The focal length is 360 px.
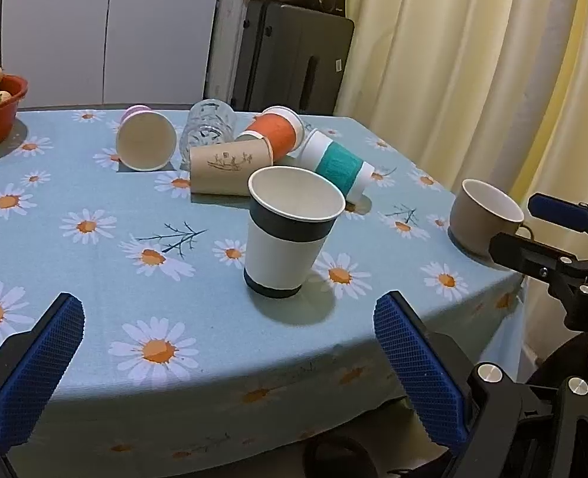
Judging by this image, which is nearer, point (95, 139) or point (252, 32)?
point (95, 139)

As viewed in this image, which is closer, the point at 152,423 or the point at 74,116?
the point at 152,423

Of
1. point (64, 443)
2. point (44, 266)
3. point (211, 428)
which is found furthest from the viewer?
point (211, 428)

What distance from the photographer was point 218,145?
38.3 cm

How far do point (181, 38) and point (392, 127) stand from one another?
1032mm

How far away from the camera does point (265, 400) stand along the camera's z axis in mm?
287

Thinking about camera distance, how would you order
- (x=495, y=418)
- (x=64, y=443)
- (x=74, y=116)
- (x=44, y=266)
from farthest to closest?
(x=74, y=116)
(x=44, y=266)
(x=64, y=443)
(x=495, y=418)

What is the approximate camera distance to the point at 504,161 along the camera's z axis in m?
0.863

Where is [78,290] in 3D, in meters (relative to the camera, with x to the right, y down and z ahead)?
(-0.166, 0.045, 0.249)

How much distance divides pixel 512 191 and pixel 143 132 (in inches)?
37.34

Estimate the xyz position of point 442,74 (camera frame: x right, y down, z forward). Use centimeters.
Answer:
(51.7, -52.2, 105.9)

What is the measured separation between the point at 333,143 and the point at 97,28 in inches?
56.09

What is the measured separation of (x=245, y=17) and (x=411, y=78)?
2.416 ft

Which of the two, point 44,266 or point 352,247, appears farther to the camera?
point 352,247

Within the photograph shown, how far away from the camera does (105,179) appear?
14.74 inches

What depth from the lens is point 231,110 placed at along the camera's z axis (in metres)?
0.467

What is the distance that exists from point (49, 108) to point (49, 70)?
0.190 m

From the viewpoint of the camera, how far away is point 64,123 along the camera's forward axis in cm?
45.8

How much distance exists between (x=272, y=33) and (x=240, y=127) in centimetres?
82.7

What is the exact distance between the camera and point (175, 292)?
280 mm

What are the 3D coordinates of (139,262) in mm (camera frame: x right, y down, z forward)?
(-132, 22, 294)

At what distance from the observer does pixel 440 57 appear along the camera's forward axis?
1.038 meters

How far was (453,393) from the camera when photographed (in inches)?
2.93
